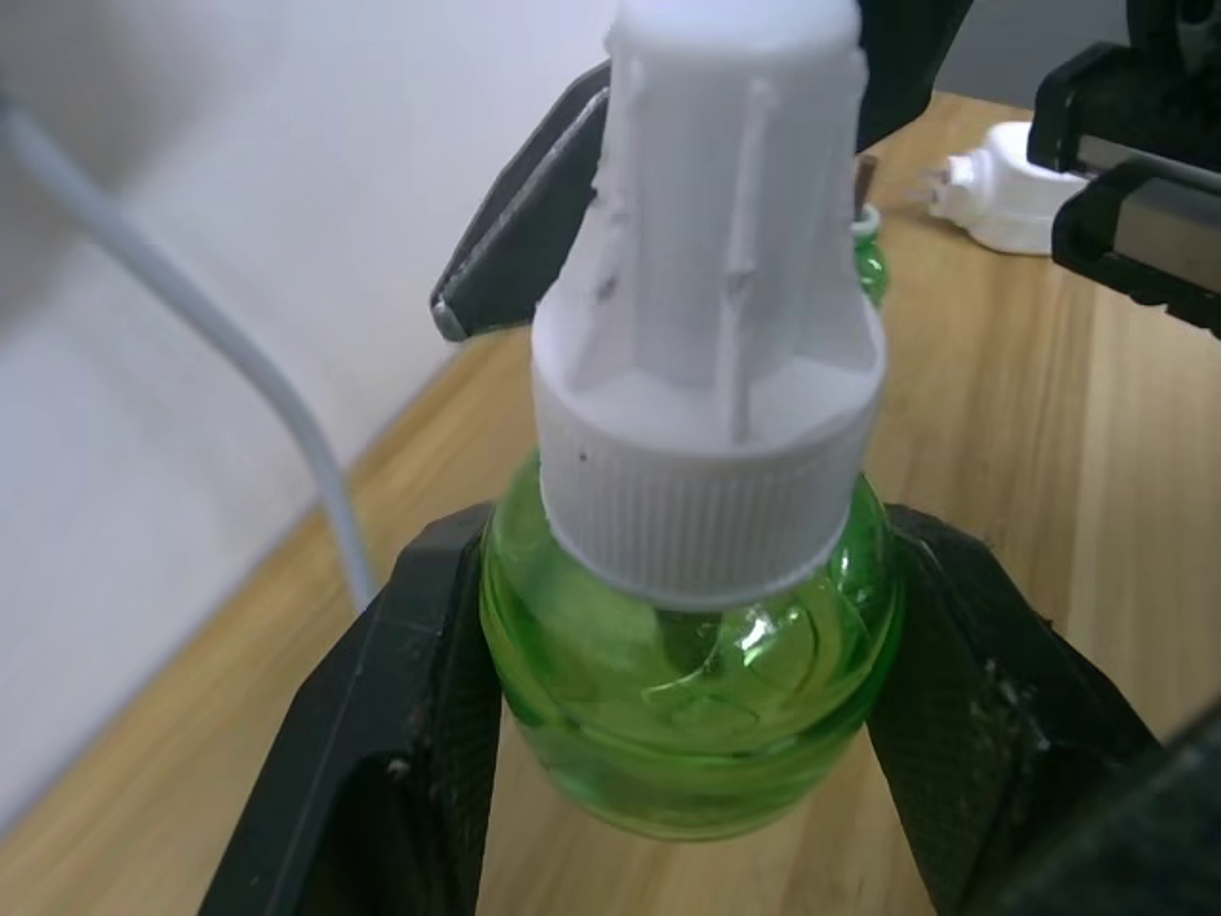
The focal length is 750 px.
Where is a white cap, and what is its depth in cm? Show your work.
Location: (714, 439)
Edges: (540, 305), (869, 305)
Size in pixels = 869 − 540 = 329 px
Physical size ≈ 2.5 cm
Depth = focal length × physical size ÷ size in pixels = 750 × 2.5 ÷ 329 = 5.7 cm
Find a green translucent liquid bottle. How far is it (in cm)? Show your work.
Location: (630, 720)
Edges: (489, 643), (887, 666)
Size in pixels = √((887 − 489)² + (666 − 643)²) = 399 px
Physical size ≈ 3.8 cm
Depth = focal length × physical size ÷ size in pixels = 750 × 3.8 ÷ 399 = 7.1 cm
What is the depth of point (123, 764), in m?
0.192
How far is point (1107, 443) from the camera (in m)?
0.261
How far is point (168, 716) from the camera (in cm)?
20.0
